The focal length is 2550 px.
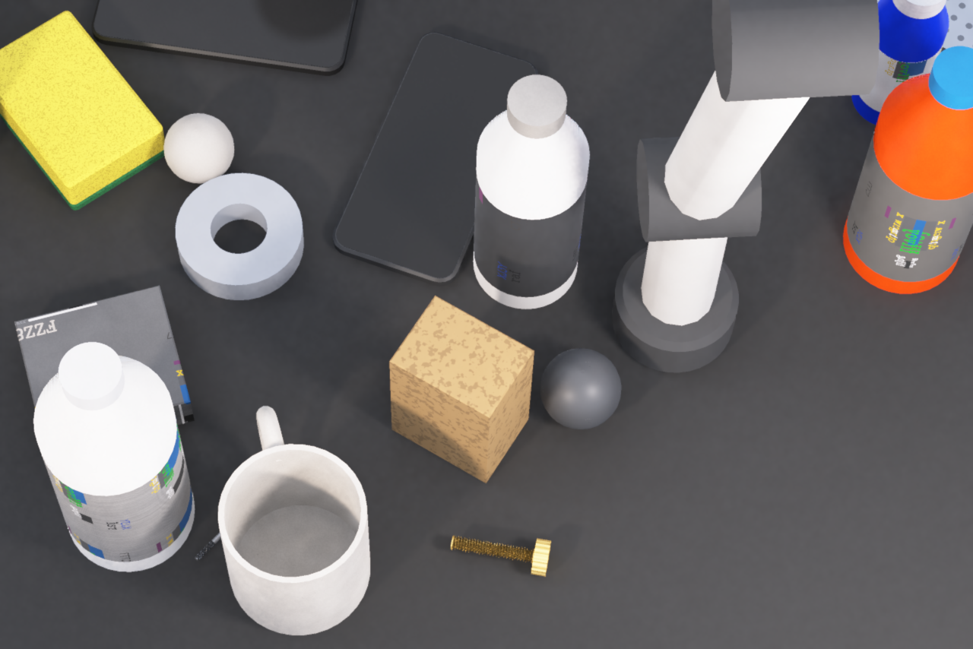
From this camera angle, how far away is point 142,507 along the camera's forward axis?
1.288 meters

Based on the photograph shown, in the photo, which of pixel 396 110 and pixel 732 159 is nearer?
pixel 732 159

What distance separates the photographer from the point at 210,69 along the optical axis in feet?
4.910

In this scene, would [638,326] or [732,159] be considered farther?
[638,326]

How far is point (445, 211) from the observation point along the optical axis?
4.755 ft

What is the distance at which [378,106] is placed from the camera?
1.488 m

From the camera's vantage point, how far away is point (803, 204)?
146.5 cm

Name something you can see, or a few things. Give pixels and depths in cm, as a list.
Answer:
- ball [580,388]: 136.6 cm
- bottle [115,459]: 124.0 cm

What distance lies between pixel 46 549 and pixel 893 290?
0.491m

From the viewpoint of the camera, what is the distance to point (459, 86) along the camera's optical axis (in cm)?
148.5

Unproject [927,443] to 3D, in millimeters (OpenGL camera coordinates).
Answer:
(242, -65, -1402)

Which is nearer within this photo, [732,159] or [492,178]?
[732,159]

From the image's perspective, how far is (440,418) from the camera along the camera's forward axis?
1344mm

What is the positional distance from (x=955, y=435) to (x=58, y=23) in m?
0.562

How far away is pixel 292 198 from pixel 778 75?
1.692 feet

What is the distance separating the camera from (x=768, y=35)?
0.965 metres

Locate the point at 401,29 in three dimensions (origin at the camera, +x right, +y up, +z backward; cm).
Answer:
(-5.0, 17.5, -151.1)

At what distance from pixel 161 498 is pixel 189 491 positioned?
53 millimetres
